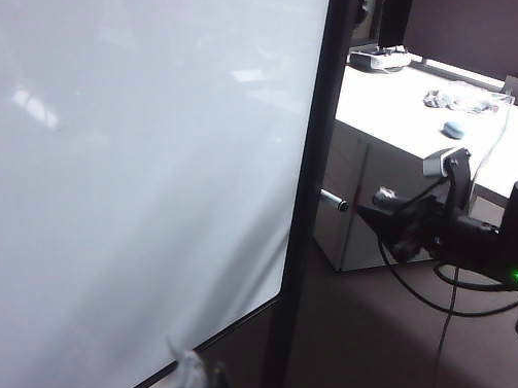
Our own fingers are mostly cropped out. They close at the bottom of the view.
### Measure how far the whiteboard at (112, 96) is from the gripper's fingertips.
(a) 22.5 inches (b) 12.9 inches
b

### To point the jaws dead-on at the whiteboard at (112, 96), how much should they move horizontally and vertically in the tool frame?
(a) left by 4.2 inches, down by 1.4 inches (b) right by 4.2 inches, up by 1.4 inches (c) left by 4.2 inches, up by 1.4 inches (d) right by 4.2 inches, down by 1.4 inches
a

